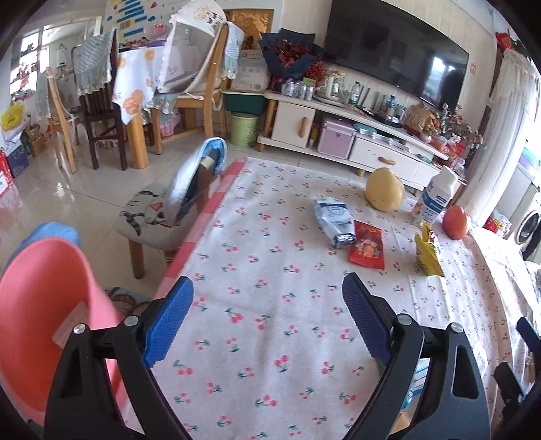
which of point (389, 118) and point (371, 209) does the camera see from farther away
point (389, 118)

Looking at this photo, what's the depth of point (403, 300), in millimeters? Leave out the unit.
220

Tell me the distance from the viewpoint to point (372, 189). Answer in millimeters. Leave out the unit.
346

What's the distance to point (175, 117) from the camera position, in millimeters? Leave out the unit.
1465

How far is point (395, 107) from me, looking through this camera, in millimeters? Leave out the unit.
1210

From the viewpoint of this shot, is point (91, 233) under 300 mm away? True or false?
false

